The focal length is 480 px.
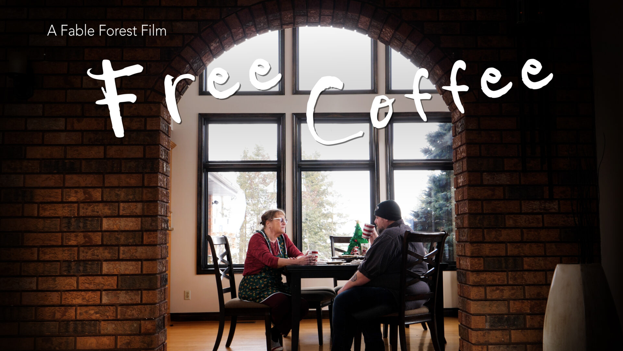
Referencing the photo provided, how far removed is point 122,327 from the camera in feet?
9.32

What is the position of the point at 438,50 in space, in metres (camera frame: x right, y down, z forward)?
(0.81, -0.80, 3.05)

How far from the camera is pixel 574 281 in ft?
8.53

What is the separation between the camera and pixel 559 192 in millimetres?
2943

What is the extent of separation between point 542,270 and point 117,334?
8.45 ft

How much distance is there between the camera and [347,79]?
5988 mm

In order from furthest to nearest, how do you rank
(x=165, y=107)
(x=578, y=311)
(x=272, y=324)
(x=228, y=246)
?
(x=272, y=324) → (x=228, y=246) → (x=165, y=107) → (x=578, y=311)

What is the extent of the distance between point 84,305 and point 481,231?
2426 millimetres

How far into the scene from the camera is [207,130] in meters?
5.93

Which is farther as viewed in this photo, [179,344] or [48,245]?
[179,344]

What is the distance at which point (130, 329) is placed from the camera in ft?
9.32

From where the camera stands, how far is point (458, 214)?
3107mm

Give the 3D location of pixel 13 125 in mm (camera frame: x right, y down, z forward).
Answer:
(-1825, -307, 2926)

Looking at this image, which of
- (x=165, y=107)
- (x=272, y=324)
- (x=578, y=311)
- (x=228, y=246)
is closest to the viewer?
(x=578, y=311)

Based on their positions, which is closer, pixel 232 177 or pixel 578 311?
pixel 578 311

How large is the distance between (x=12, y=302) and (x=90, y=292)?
0.45 meters

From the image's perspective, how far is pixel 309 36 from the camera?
19.7 feet

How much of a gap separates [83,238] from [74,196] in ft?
0.86

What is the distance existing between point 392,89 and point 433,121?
64 cm

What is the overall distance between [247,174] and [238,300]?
246 cm

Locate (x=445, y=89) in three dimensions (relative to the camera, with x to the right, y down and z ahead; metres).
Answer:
(0.87, -0.56, 3.10)

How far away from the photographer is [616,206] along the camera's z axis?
2.85m

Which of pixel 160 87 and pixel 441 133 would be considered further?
pixel 441 133
